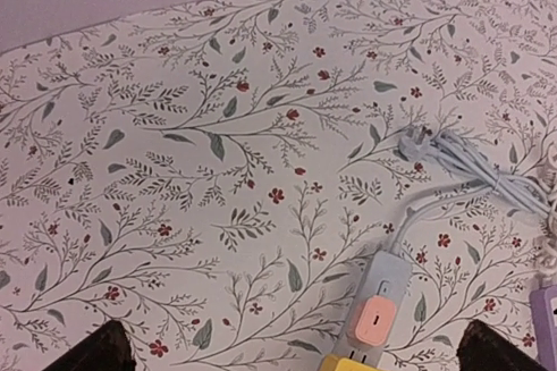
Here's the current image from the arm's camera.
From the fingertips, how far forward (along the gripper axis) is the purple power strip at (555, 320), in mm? around 170 mm
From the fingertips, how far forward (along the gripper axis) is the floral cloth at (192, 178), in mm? around 308 mm
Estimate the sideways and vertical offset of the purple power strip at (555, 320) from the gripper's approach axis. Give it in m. right 0.299 m, down 0.234 m
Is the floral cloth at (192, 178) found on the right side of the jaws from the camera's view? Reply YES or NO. NO
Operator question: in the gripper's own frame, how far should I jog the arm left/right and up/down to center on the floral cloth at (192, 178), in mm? left 114 mm, down 119 mm
